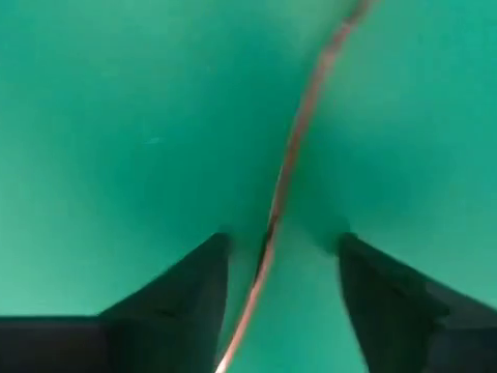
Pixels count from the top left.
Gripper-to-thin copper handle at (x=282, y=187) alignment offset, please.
Left by 0 centimetres / up by 2 centimetres.

